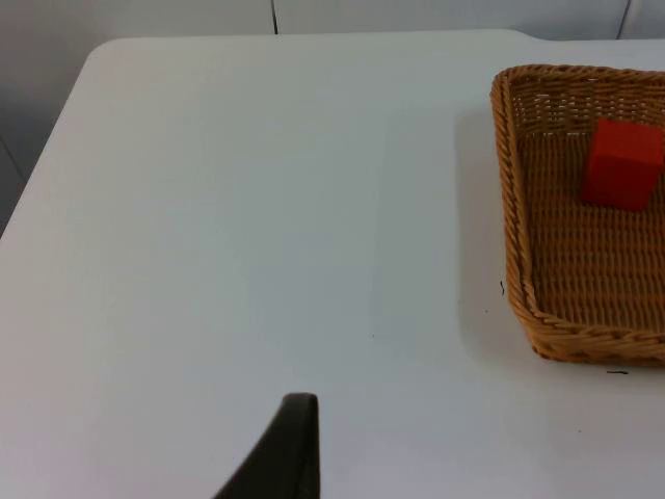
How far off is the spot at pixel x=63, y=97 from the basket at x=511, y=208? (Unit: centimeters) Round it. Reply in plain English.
The distance from the basket at x=511, y=208 to the spot at pixel x=63, y=97 is 61 centimeters.
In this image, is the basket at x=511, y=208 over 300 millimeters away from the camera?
Yep.
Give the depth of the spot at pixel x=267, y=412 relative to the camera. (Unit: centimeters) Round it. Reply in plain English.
The spot at pixel x=267, y=412 appears at a camera distance of 44 centimeters.
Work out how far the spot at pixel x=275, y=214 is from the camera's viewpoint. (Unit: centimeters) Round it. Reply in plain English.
Seen from the camera, the spot at pixel x=275, y=214 lies at a depth of 56 centimeters.
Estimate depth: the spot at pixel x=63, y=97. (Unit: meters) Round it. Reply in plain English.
The distance from the camera to the spot at pixel x=63, y=97 is 0.82 meters.
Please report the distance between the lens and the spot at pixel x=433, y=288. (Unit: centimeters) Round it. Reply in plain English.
The estimated depth of the spot at pixel x=433, y=288 from the camera is 50 centimeters.
